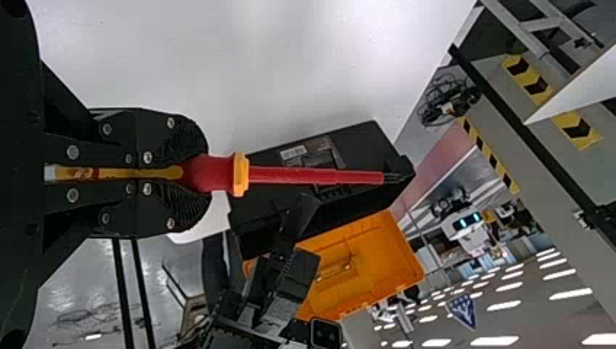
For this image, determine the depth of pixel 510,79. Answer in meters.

Looks like 2.21 meters.

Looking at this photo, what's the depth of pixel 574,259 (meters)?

Roughly 2.15 meters from the viewpoint.

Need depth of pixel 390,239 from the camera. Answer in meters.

It's roughly 0.74 meters from the lens.

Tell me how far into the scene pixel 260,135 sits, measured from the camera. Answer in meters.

Maybe 0.55 meters.

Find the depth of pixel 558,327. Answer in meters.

4.93 meters.

